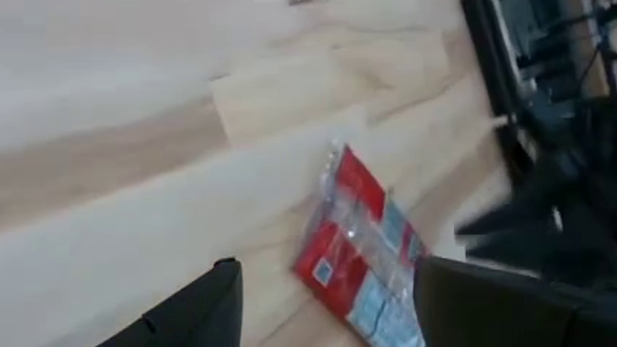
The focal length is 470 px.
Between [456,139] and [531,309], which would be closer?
[531,309]

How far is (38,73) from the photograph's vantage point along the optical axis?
211 mm

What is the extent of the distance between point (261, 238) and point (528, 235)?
0.177m

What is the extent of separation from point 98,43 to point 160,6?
59 mm

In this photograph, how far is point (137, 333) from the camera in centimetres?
6.7

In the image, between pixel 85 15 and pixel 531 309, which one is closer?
pixel 531 309

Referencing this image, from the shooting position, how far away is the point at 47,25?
0.221 meters

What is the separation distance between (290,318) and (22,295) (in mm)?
156

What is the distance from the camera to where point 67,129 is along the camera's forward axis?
0.705ft

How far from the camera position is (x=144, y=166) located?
244 millimetres

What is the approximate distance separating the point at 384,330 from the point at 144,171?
8.66 inches

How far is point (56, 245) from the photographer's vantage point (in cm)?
19.7

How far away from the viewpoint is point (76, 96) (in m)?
0.223

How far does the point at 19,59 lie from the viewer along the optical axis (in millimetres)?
206

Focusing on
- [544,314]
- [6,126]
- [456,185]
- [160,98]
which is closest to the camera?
[544,314]

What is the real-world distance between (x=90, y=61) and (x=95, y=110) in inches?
1.02

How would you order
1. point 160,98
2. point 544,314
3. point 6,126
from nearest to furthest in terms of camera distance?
1. point 544,314
2. point 6,126
3. point 160,98

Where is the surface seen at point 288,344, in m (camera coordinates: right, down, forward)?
(-0.012, 0.105, 0.284)

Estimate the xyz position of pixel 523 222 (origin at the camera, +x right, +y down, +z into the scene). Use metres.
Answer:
(0.144, 0.033, 0.323)

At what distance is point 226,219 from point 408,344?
195 mm

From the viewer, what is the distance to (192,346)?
2.59 inches

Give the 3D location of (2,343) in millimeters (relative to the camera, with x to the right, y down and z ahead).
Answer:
(-118, 65, 171)

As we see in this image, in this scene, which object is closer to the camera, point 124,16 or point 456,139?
point 124,16
